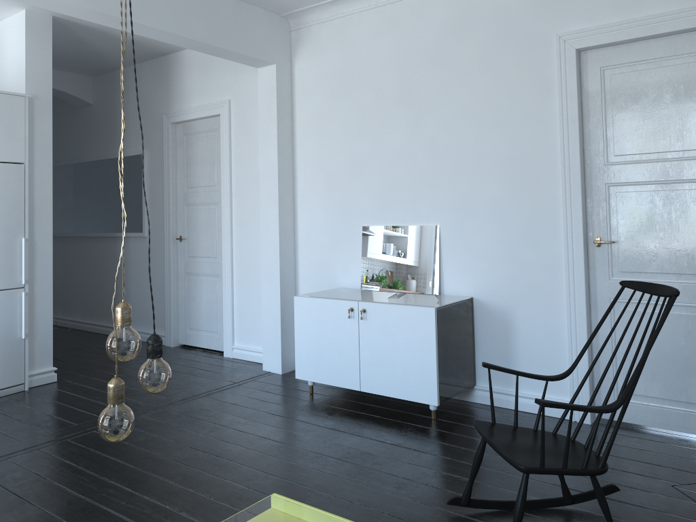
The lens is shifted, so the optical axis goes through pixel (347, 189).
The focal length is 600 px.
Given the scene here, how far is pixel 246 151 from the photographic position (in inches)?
223

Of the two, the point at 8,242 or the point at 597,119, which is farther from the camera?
the point at 8,242

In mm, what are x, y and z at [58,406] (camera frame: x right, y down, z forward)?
(-2098, 1567, 4332)

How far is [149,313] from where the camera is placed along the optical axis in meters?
6.54

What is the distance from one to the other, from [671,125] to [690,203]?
470 millimetres

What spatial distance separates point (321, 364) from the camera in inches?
170

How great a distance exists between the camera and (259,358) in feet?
17.9

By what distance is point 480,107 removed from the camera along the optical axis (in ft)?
13.8

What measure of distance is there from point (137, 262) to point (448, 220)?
3910mm

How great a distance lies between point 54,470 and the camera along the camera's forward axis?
3206 mm

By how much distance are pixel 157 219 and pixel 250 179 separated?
1496 millimetres

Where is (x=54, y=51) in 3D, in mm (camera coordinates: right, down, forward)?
(-3040, -1434, 6203)

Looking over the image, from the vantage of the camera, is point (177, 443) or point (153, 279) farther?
point (153, 279)

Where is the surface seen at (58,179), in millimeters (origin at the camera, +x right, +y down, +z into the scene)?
(-3756, -137, 7754)

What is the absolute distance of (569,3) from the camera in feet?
12.7

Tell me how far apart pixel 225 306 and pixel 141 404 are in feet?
4.99

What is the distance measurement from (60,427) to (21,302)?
1.31 m

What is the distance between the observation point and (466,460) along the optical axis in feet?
10.5

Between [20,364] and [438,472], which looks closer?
[438,472]

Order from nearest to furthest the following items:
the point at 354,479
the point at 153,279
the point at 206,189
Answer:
1. the point at 354,479
2. the point at 206,189
3. the point at 153,279

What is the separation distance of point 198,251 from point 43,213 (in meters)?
1.58

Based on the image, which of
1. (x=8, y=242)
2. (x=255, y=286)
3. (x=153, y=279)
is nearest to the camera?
(x=8, y=242)

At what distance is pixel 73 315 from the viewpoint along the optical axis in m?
7.50
